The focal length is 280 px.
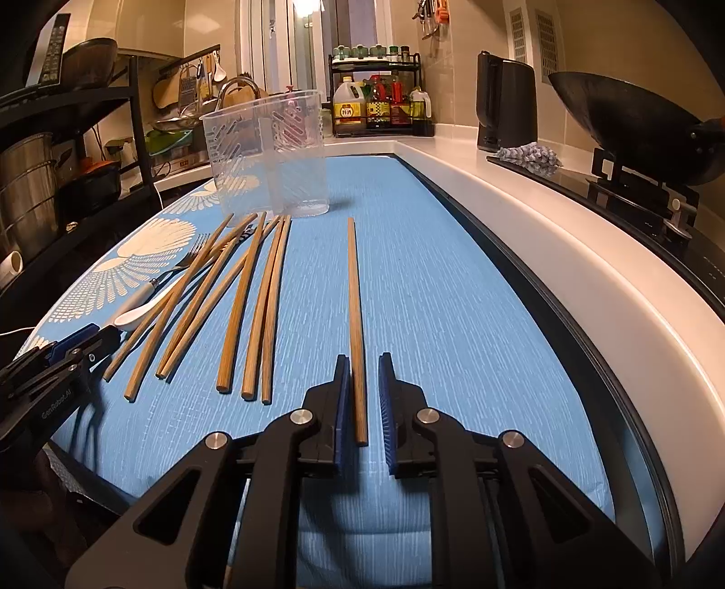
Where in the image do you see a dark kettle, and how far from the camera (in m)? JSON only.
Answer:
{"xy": [506, 103], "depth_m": 0.433}

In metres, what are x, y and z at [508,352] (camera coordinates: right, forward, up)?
(0.080, 0.136, -0.031)

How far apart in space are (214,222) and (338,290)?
26.9cm

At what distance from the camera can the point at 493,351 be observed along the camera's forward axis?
0.14m

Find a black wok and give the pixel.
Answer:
(635, 123)

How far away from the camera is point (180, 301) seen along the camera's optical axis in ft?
0.60

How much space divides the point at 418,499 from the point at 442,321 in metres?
0.10

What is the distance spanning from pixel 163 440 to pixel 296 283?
140 millimetres

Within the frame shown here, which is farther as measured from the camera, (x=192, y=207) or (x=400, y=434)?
(x=192, y=207)

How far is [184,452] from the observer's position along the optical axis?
0.09 m

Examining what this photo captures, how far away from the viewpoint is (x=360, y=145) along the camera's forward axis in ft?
2.31

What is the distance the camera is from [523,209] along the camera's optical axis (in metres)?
0.17

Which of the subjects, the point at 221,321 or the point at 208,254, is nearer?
the point at 221,321

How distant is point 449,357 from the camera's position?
137 mm

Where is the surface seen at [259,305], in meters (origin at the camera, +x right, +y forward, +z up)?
(-0.066, 0.172, -0.005)

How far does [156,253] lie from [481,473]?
38.3cm

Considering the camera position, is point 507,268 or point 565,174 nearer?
point 507,268

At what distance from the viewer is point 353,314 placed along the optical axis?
0.17 meters

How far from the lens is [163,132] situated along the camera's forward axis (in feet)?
2.75
